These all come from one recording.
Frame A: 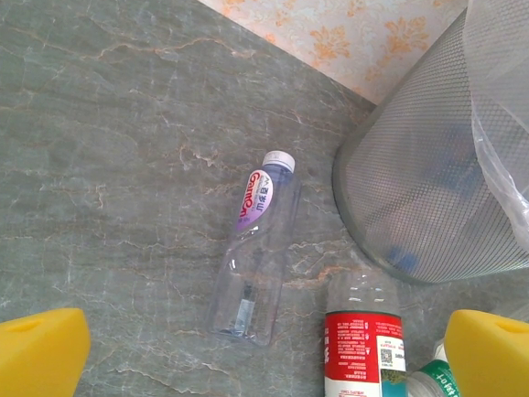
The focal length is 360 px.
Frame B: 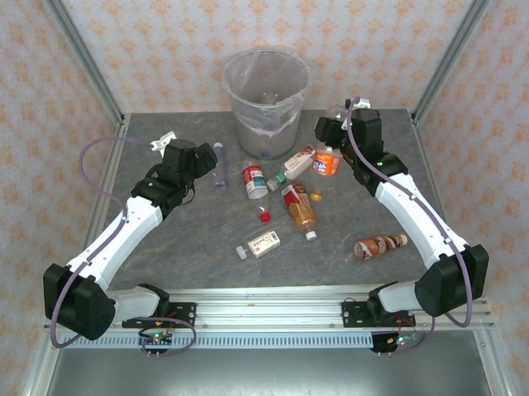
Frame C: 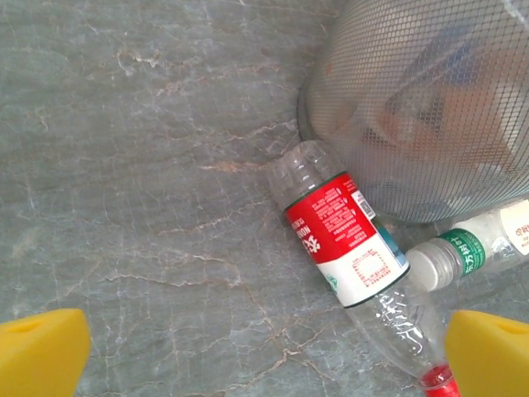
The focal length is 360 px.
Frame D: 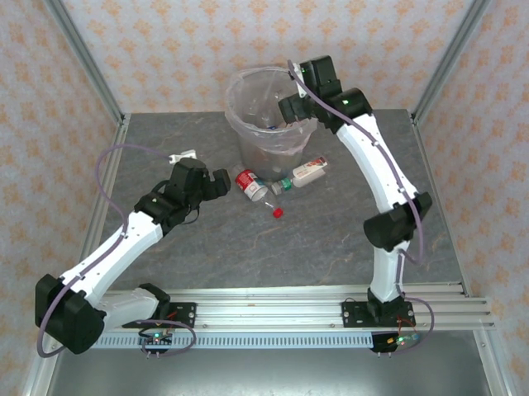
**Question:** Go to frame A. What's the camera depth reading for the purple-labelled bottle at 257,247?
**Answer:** 0.341 metres

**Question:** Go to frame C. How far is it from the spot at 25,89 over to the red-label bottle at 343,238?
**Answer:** 0.284 metres

